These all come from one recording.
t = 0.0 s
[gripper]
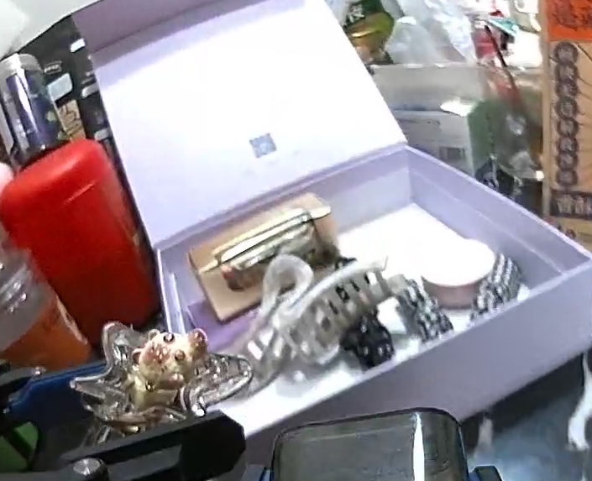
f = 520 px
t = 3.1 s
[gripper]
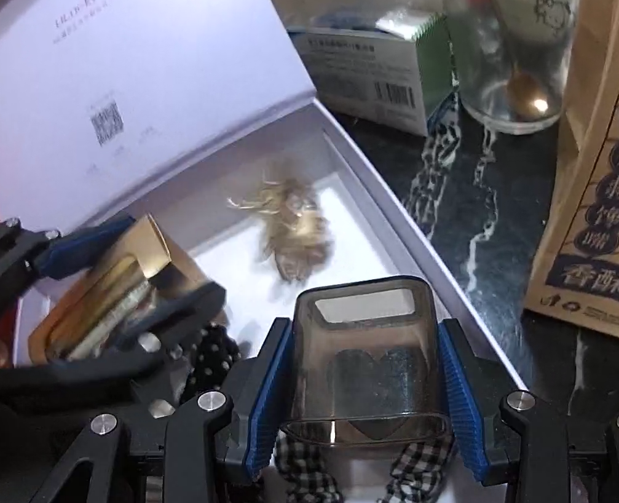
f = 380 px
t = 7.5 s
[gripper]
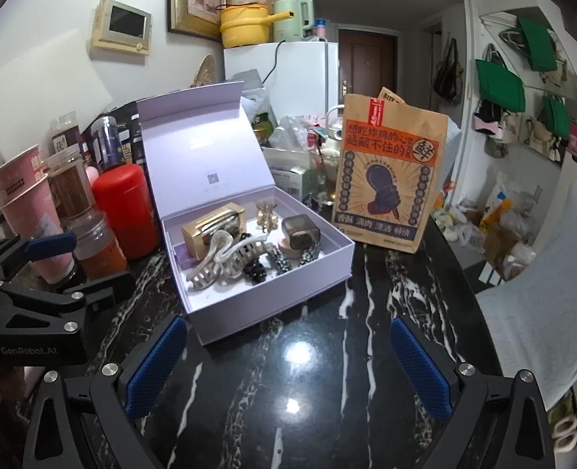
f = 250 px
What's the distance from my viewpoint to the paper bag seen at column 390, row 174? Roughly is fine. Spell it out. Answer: Three hundred thirty millimetres
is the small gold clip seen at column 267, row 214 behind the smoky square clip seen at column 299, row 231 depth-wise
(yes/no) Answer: Yes
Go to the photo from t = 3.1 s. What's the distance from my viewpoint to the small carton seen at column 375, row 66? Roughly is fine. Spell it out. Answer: Two hundred millimetres
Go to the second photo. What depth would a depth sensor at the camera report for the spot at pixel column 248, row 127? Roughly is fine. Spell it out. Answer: One hundred eighty-six millimetres
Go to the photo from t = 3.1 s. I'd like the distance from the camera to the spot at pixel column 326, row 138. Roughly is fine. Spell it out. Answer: One hundred ninety-nine millimetres
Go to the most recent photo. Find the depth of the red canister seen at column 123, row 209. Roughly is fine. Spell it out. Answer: Three hundred twenty-five millimetres
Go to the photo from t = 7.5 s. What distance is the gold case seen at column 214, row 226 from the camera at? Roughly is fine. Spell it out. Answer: Three hundred fifty-five millimetres
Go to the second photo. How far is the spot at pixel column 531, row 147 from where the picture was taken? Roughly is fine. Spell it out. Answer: One hundred eighty-nine millimetres
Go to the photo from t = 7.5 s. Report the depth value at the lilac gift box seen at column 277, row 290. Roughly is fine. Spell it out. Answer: Two hundred seventy-one millimetres
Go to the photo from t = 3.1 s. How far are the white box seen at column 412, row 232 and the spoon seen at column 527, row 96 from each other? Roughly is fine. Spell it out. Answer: One hundred forty-eight millimetres
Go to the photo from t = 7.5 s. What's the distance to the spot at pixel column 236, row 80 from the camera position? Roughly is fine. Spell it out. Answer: Five hundred eighty-two millimetres
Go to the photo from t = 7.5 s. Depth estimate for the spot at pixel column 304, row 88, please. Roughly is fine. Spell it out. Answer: Nine hundred thirty-seven millimetres
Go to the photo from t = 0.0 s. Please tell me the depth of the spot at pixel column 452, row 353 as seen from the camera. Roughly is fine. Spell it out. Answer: Two hundred twenty-four millimetres
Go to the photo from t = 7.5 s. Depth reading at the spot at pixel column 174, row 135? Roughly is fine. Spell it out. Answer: Four hundred thirteen millimetres
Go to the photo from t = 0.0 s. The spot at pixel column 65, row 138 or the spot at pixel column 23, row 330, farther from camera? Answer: The spot at pixel column 65, row 138
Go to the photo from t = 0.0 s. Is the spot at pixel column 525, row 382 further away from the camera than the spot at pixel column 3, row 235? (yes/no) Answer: No
